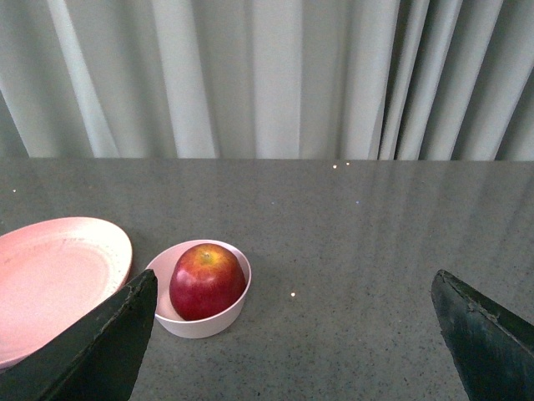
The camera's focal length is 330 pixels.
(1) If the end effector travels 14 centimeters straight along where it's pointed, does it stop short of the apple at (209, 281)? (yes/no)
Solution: yes
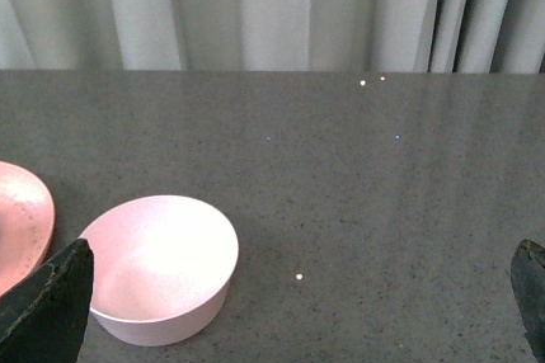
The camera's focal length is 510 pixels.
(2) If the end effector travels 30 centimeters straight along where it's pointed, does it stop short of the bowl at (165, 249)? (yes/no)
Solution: no
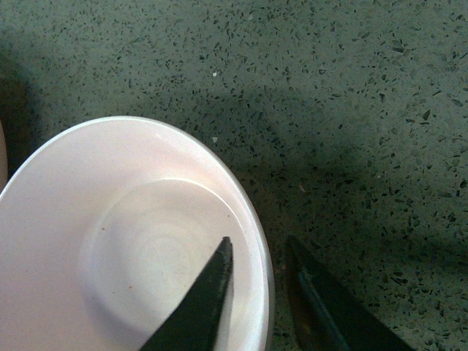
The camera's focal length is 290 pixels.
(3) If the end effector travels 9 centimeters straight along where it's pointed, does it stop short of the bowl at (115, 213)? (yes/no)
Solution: no
